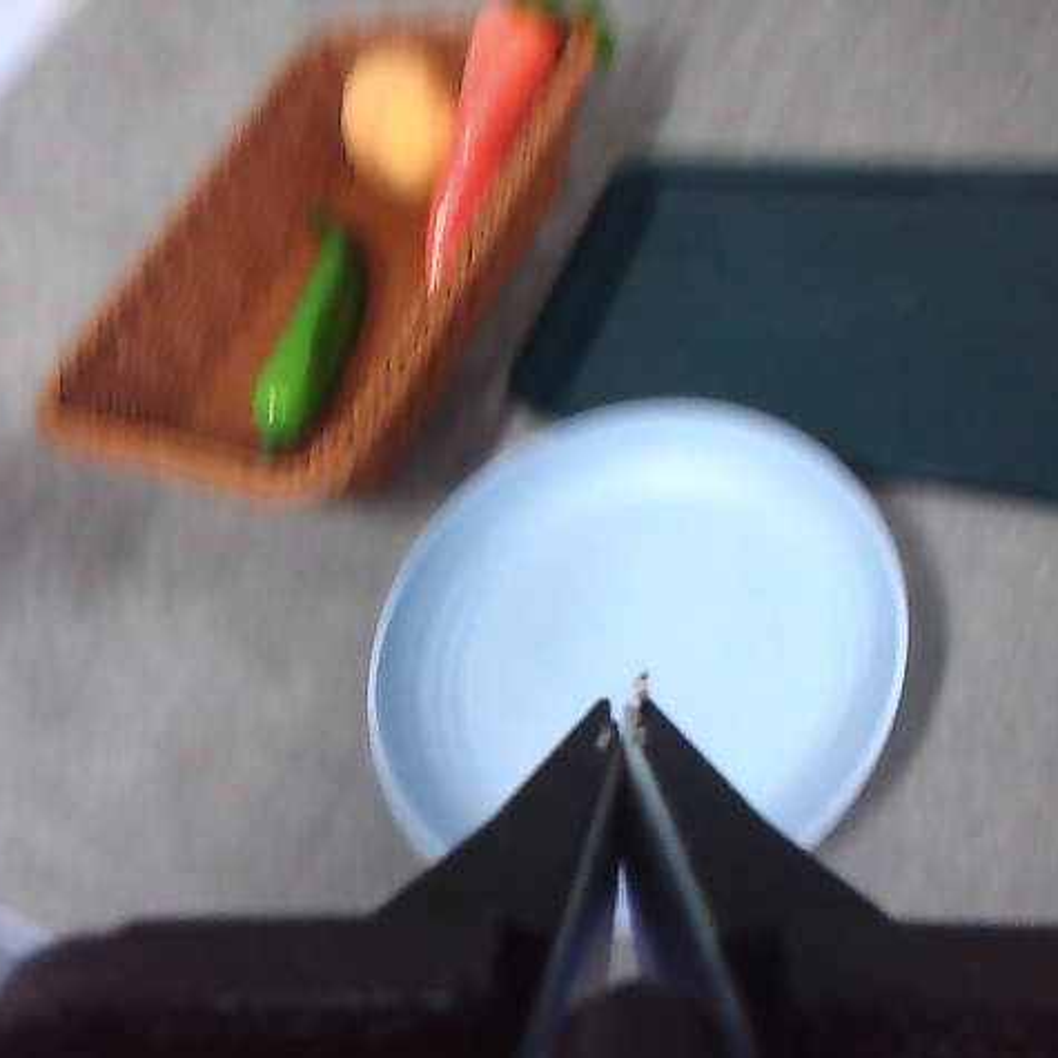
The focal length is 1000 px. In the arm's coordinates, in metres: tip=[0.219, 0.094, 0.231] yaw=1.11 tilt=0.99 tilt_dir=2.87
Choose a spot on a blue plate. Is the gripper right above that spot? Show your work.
Blue plate: at (760, 555)
Spot straight below the gripper: (827, 1034)
Offset right in the image ≈ -0.005 m
Offset up in the image ≈ 0.161 m
Image right, in the arm's axes = (cos(yaw), sin(yaw)) = (cos(1.11), sin(1.11)) = (0.445, 0.896)
Image up, in the arm's axes = (-sin(yaw), cos(yaw)) = (-0.896, 0.445)
Move = offset right · image right + offset up · image up = -0.005 · (0.445, 0.896) + 0.161 · (-0.896, 0.445) = (-0.146, 0.067) m
Target = tip + move = (0.219, 0.094) + (-0.146, 0.067) = (0.073, 0.161) m
Distance to move = √((-0.146)² + 0.067²) = 0.161 m
Lined up (within 0.02 m)? 0.161 ≥ 0.02, so no
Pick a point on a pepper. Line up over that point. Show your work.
Pepper: at (308, 337)
Spot straight below the gripper: (827, 1034)
Offset right in the image ≈ -0.200 m
Offset up in the image ≈ 0.289 m
Image right, in the arm's axes = (cos(yaw), sin(yaw)) = (cos(1.11), sin(1.11)) = (0.445, 0.896)
Image up, in the arm's axes = (-sin(yaw), cos(yaw)) = (-0.896, 0.445)
Move = offset right · image right + offset up · image up = -0.200 · (0.445, 0.896) + 0.289 · (-0.896, 0.445) = (-0.348, -0.051) m
Target = tip + move = (0.219, 0.094) + (-0.348, -0.051) = (-0.129, 0.043) m
Distance to move = √((-0.348)² + (-0.051)²) = 0.352 m
Lined up before the move (within 0.02 m)? 0.352 ≥ 0.02, so no
